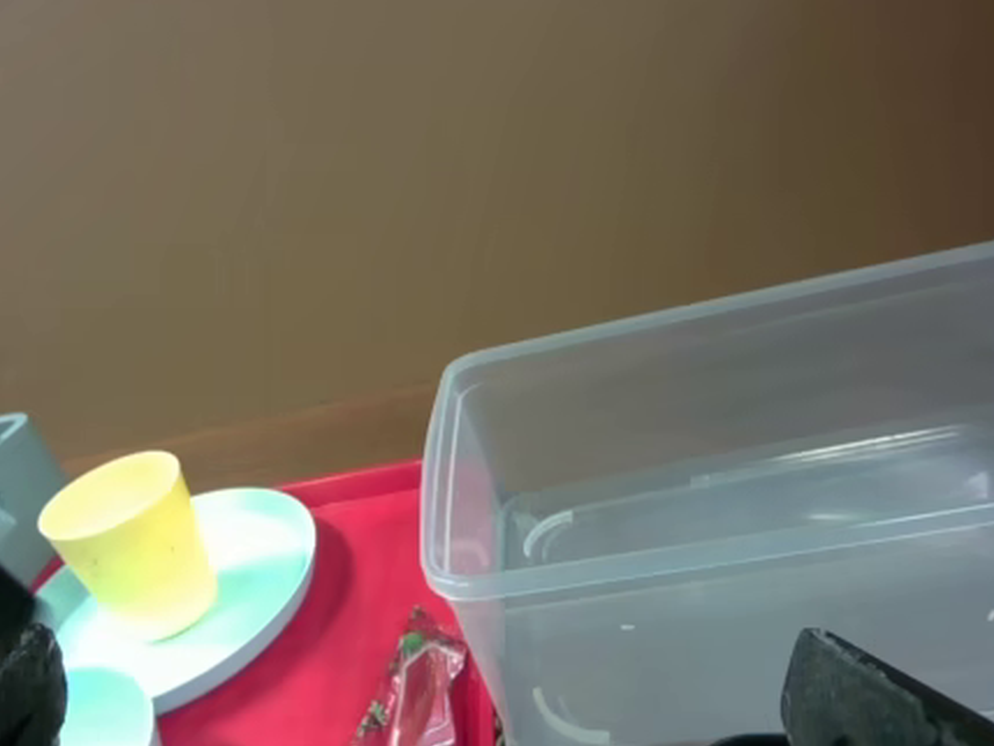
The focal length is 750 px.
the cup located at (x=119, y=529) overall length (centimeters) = 9.7
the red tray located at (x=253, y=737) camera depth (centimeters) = 33.5
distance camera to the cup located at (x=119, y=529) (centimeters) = 36.7
